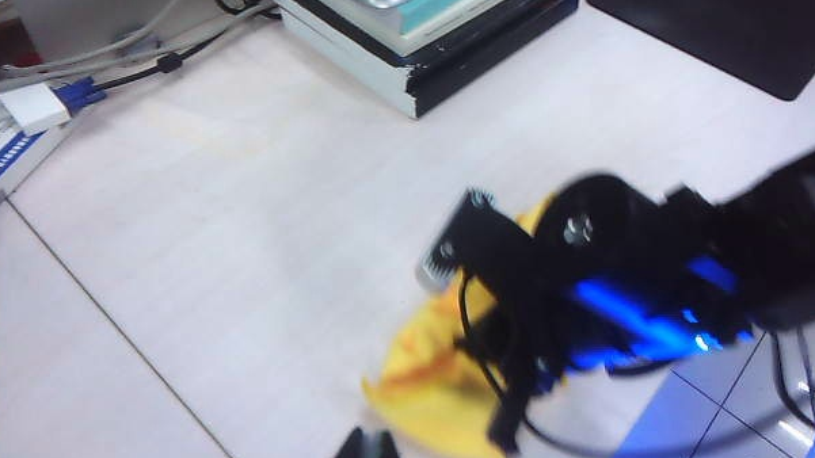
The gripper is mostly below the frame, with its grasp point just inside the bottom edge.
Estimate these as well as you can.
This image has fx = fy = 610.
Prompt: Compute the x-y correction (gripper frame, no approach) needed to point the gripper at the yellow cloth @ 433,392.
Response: It's 9 mm right and 246 mm down.

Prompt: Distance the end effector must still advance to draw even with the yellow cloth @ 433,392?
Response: 241 mm in the pointing direction.

